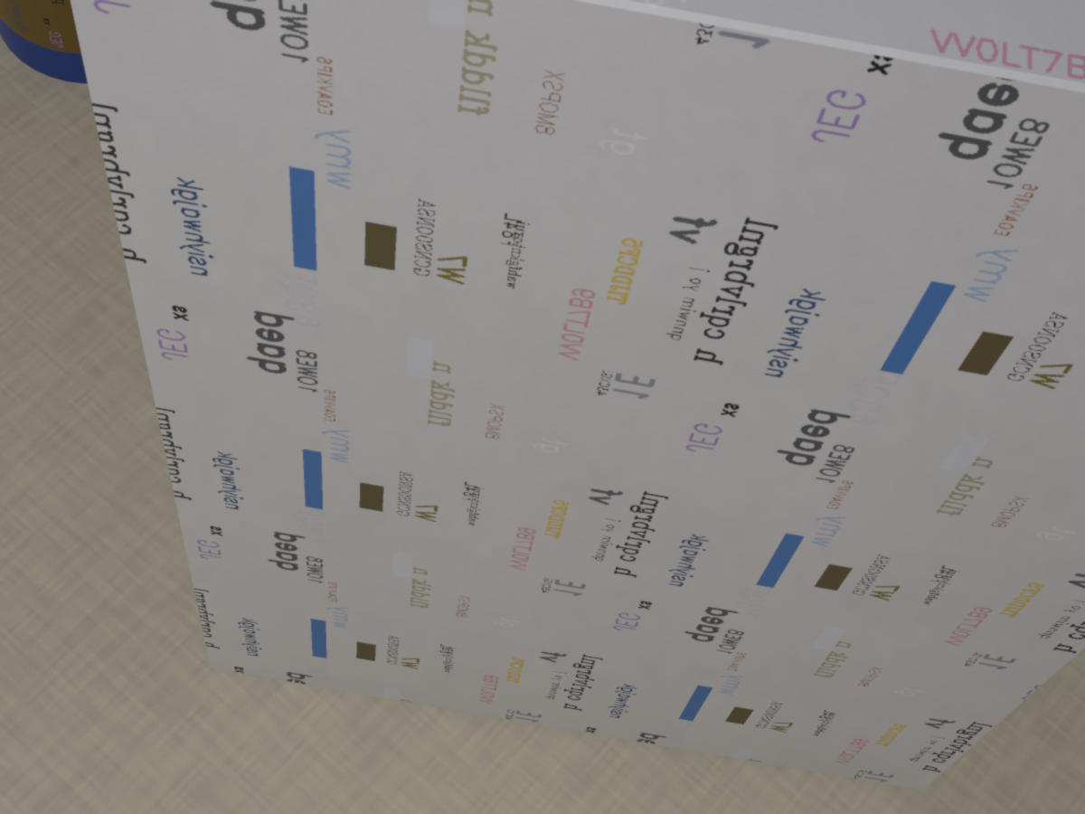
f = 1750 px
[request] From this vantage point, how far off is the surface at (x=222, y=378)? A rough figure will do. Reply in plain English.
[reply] About 316 mm from the camera.
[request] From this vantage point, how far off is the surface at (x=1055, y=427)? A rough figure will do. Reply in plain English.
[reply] Approximately 289 mm.
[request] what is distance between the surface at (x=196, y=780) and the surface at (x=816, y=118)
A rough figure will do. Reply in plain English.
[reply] roughly 293 mm
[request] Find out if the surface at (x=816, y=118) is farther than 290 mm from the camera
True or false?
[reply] False.
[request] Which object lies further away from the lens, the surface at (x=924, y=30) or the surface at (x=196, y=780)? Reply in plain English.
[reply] I think the surface at (x=196, y=780).
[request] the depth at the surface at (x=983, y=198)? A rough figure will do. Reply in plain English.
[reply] Close to 237 mm.
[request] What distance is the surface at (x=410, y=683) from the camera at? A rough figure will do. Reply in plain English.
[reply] It's roughly 455 mm from the lens.
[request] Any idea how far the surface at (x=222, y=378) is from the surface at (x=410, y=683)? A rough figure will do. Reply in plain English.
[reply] About 160 mm apart.
